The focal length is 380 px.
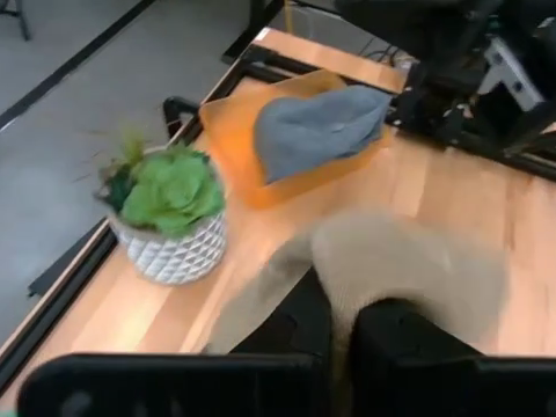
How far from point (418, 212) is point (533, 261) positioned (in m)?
0.190

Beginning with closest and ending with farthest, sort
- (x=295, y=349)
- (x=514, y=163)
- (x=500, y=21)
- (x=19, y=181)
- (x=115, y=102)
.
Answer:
1. (x=295, y=349)
2. (x=500, y=21)
3. (x=514, y=163)
4. (x=19, y=181)
5. (x=115, y=102)

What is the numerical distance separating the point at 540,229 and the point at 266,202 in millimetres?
453

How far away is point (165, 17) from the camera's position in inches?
92.71

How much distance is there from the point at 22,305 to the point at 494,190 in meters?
1.466

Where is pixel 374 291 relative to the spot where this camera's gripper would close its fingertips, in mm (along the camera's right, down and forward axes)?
(5, -2, -28)

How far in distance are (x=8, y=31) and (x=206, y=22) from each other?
1.073 m

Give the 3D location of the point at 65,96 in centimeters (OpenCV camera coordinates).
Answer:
(-104.1, -54.9, 189.4)

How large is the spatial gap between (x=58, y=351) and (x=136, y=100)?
1695mm

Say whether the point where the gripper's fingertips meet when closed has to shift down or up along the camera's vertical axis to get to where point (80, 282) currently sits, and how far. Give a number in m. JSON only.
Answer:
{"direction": "down", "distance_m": 0.072}

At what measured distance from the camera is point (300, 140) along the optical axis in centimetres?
51.2

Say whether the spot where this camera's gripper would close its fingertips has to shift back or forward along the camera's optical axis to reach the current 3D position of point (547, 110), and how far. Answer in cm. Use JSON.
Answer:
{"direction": "forward", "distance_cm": 7.5}

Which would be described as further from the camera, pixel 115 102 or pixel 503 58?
pixel 115 102

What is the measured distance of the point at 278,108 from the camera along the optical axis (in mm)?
576

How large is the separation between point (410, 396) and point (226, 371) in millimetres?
32

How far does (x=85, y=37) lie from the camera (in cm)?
217.1

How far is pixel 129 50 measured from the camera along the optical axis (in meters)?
2.144

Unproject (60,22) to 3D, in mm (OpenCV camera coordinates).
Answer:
(-1247, -1071, 2223)

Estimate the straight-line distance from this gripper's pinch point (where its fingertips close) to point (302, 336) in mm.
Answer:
48

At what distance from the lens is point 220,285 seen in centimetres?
50.6

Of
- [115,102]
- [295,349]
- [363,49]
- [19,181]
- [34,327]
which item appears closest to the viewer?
[295,349]

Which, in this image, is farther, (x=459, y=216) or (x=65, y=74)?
(x=65, y=74)

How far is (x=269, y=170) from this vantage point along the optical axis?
538 mm

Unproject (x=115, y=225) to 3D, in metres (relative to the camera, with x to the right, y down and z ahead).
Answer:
(-0.172, 0.018, 0.408)

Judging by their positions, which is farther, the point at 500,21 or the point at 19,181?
the point at 19,181

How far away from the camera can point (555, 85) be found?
18.0 cm

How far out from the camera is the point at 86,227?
58.87 inches
